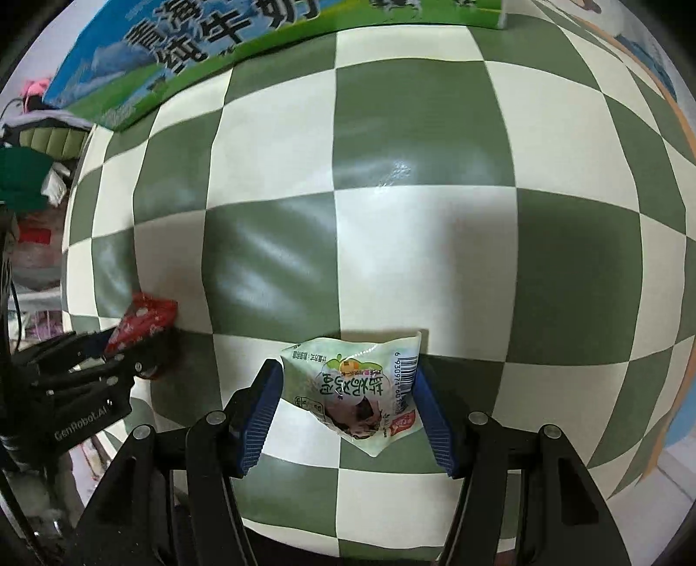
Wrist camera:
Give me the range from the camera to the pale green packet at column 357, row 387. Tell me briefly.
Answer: Maybe 0.115 m.
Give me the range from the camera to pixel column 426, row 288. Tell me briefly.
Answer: Maybe 0.121 m.
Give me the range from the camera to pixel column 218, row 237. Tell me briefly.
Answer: Maybe 0.144 m.
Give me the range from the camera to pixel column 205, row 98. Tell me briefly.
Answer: Maybe 0.146 m.
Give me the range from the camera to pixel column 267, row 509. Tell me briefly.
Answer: Maybe 0.159 m.
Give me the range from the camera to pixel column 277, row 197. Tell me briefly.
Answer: Maybe 0.134 m.
